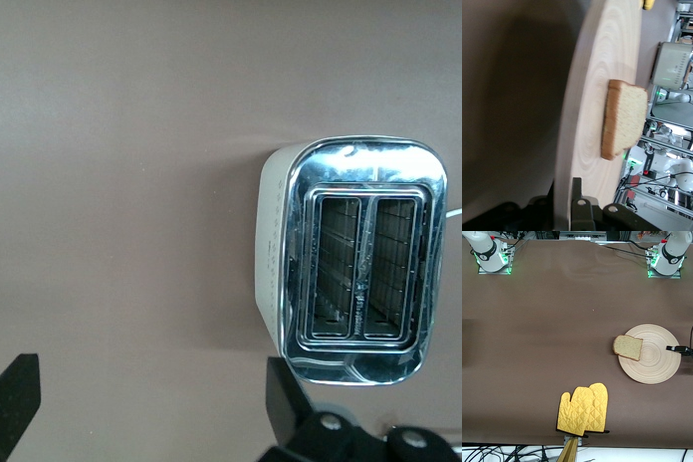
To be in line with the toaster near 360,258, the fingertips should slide 18.8 centimeters right.
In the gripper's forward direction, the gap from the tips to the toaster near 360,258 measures 21.3 centimeters.
